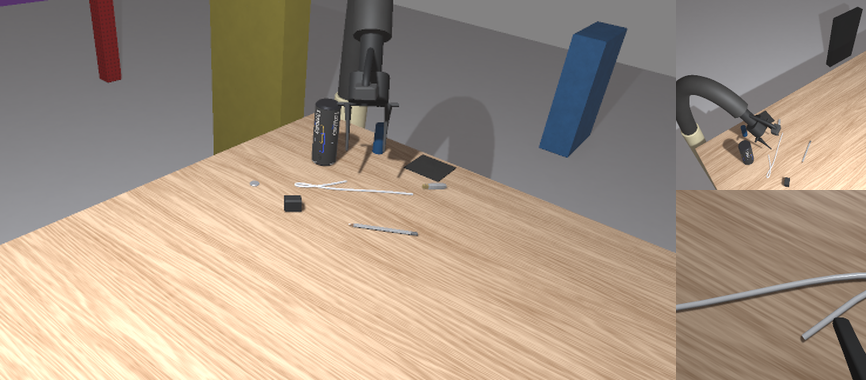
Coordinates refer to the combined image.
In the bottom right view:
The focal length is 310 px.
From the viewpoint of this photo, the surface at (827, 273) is 196 mm away.
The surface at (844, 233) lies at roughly 196 mm from the camera.
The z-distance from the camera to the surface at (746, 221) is 195 mm.
